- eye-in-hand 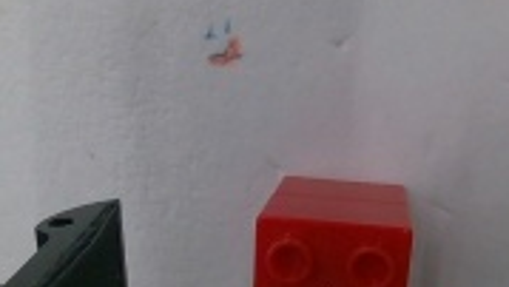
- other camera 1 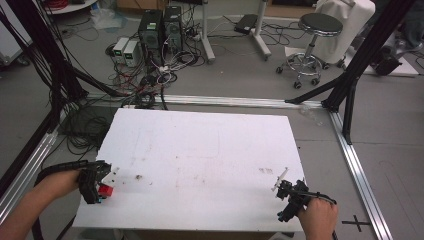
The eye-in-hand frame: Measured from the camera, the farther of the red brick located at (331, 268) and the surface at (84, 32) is the surface at (84, 32).
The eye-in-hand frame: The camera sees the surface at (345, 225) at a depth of 4.5 inches.
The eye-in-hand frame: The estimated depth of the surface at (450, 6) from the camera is 5.4 inches.
